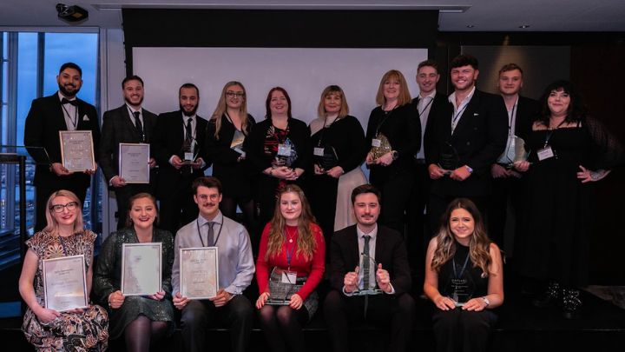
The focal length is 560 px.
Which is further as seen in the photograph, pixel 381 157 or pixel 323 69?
pixel 323 69

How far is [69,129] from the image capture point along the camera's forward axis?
4902mm

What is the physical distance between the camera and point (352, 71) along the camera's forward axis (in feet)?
19.2

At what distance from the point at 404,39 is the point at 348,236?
2.84m

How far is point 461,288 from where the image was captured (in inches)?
139

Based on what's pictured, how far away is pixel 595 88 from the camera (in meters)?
6.13

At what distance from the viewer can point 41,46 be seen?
678 cm

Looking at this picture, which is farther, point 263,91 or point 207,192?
point 263,91

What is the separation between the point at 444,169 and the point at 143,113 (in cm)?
267

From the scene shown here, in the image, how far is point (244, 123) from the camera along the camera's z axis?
4.77m

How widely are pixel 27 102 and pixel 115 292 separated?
433cm

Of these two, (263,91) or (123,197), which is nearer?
(123,197)

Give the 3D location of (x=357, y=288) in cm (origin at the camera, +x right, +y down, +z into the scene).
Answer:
(29, 72, 359)

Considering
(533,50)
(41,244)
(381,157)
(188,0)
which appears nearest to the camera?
(41,244)

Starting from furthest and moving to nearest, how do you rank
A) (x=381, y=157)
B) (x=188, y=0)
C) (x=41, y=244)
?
(x=188, y=0), (x=381, y=157), (x=41, y=244)

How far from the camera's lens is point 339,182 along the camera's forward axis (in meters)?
4.73

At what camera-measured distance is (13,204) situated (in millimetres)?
4379

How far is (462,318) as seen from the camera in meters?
3.39

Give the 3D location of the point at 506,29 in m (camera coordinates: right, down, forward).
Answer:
(2.25, -1.69, 6.50)

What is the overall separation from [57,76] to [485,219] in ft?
12.5

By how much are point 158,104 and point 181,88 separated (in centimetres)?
110

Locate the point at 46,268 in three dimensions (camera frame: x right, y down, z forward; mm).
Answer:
(-1581, 547, 3334)

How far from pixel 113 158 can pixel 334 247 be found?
2332 millimetres
